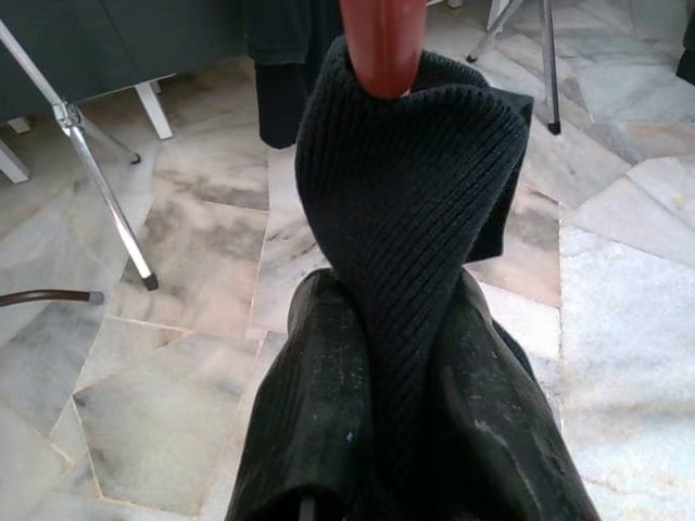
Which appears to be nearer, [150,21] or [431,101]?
[431,101]

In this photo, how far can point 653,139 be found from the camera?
1121mm

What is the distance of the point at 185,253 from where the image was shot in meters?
0.988

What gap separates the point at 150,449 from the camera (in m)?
0.749

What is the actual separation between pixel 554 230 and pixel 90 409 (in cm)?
99.6

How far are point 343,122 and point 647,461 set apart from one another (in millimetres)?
852

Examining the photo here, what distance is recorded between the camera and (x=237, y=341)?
2.807 feet

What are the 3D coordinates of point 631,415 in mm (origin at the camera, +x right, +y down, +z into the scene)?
(470, 260, 736)

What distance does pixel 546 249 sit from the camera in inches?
37.08

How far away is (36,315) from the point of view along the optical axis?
0.917m

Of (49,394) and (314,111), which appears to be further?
(49,394)

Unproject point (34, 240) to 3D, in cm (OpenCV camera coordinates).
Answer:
(-75.5, -4.8, 103.9)

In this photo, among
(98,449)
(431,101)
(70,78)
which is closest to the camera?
(431,101)

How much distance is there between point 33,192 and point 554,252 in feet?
4.223

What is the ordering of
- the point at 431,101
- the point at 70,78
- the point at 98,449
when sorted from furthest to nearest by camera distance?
the point at 70,78
the point at 98,449
the point at 431,101

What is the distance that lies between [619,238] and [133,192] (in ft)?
3.787

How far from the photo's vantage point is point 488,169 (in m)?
0.067

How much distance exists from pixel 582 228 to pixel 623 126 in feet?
1.310

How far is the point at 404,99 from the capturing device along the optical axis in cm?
6.6

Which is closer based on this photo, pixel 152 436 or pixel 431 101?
pixel 431 101

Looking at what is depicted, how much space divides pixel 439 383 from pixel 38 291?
3.279ft

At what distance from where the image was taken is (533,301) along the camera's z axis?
2.858 feet

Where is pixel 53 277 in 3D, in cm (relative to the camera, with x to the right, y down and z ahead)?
(-66.2, 3.7, 97.1)
